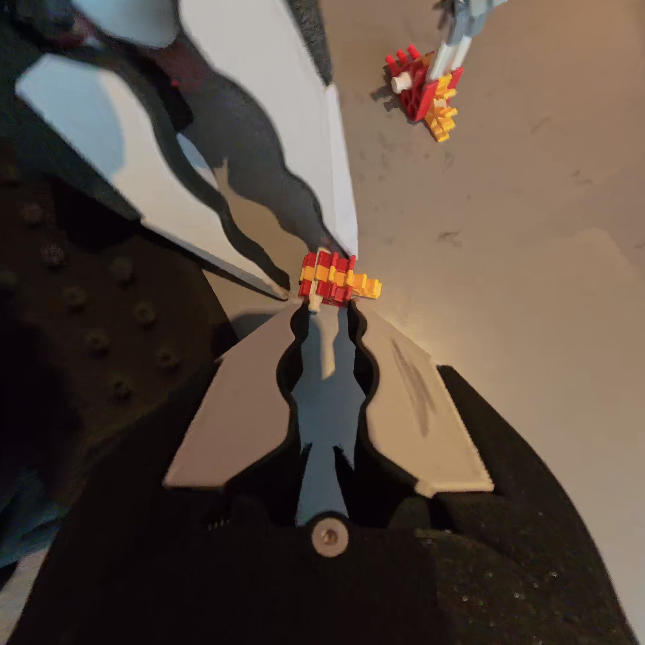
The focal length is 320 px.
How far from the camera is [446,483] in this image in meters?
0.06

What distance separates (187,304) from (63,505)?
3.86 inches

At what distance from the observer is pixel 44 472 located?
0.438ft

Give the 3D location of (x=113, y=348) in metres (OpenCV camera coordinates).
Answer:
(-0.089, 0.012, 0.139)

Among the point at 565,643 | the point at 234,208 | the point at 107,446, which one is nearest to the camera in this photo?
the point at 565,643

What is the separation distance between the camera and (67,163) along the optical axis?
10.0cm

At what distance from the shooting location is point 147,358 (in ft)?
0.45

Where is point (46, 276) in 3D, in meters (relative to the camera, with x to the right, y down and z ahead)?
(-0.120, -0.019, 0.143)

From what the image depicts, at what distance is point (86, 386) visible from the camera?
0.14 m

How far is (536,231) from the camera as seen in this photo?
159 mm

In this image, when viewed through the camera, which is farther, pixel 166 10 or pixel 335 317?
pixel 335 317

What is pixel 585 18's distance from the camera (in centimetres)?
17.2

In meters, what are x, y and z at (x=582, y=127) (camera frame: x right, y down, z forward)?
(0.136, -0.101, 0.165)

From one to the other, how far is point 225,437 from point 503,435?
64 mm

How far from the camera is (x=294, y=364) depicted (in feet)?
0.34

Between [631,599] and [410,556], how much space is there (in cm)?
17.8

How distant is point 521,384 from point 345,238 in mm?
110

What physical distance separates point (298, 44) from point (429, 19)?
13.9 cm

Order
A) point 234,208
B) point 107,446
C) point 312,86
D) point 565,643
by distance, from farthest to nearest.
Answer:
point 234,208, point 107,446, point 312,86, point 565,643

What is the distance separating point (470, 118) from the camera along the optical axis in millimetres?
168

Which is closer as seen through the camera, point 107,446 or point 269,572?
point 269,572

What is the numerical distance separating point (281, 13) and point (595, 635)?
0.458 ft

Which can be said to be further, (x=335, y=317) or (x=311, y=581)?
(x=335, y=317)
